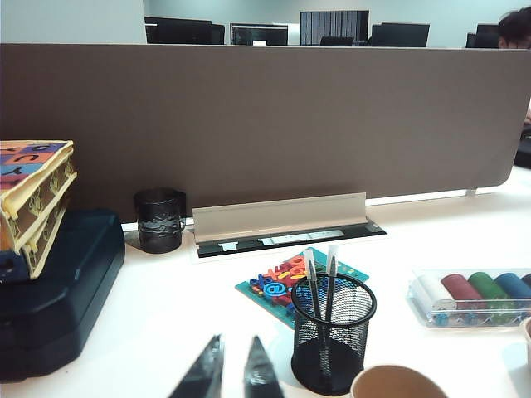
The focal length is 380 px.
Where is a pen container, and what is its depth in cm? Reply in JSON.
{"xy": [331, 332], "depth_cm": 37.1}
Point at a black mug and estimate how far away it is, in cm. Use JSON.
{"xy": [159, 219], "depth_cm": 65.4}
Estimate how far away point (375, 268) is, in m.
0.633
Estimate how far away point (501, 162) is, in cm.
92.7
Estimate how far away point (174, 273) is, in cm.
61.4
